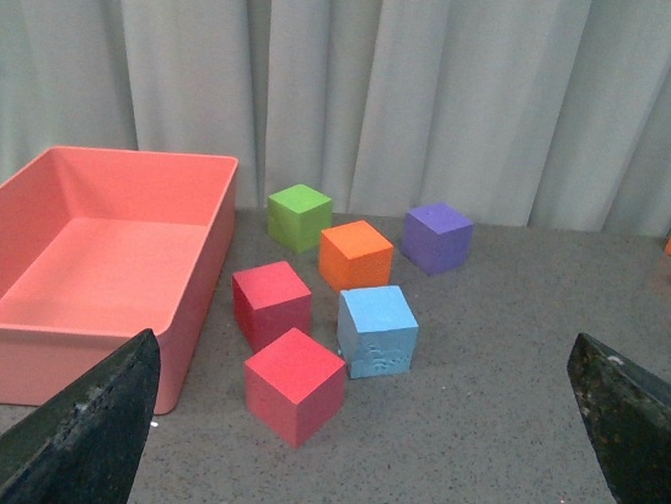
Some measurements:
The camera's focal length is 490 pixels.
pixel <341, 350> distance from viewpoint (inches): 19
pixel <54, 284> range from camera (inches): 21
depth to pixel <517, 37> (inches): 23
